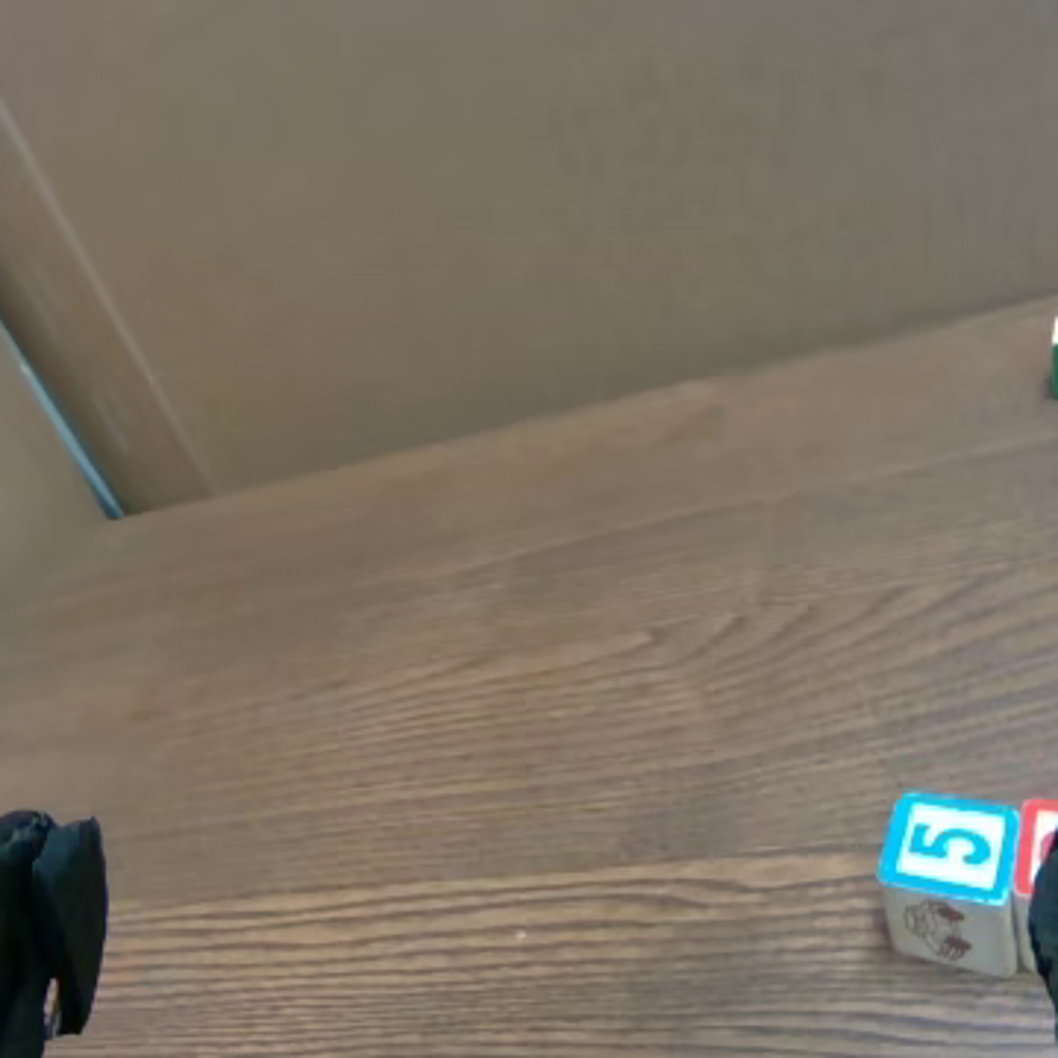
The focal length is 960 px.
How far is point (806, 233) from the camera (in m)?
0.569
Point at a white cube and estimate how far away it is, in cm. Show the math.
Pixel: (947, 862)
Edge pixels: (946, 961), (950, 797)
Span in the image = sqrt((950 - 946)**2 + (961 - 797)**2) = 164 px
Actual span ~ 4.1 cm
Depth = focal length * actual span / span in the image = 960 * 4.1 / 164 = 24.0 cm
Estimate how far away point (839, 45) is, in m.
0.512
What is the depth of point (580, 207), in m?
0.592
